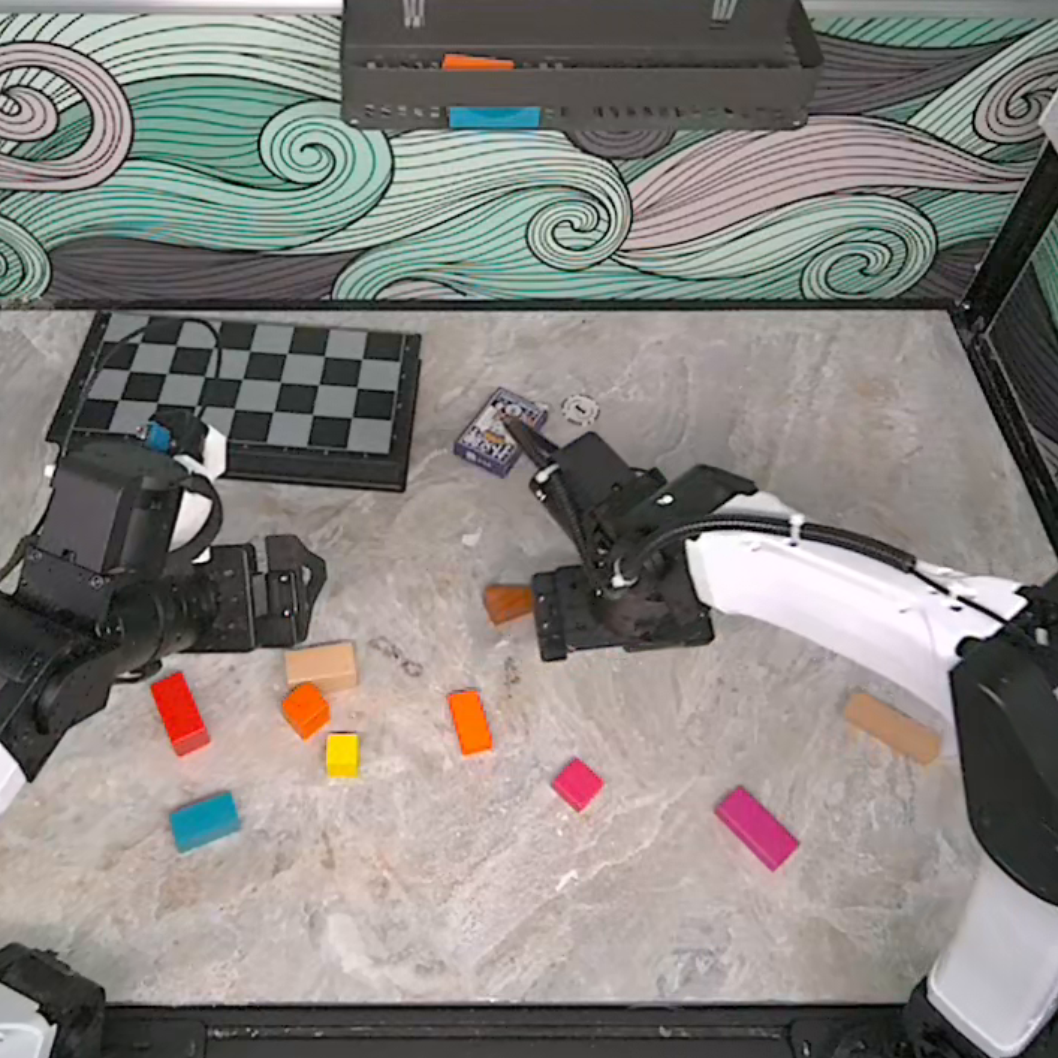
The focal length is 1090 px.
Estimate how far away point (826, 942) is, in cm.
80.9
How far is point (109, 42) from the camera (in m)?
1.032
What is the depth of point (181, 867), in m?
0.845
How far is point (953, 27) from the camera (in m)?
1.016
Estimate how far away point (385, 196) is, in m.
1.169
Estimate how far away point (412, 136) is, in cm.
111.4
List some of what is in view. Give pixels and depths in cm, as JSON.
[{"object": "orange rectangular block", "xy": [467, 711], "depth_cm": 92.4}, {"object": "yellow cube block", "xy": [343, 754], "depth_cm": 87.9}, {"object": "teal small block", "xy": [195, 823], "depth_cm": 86.8}, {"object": "magenta long block", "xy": [763, 834], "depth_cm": 85.8}, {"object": "orange cube block", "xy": [306, 708], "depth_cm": 91.0}, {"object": "pink cube block", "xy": [576, 784], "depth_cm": 88.6}]
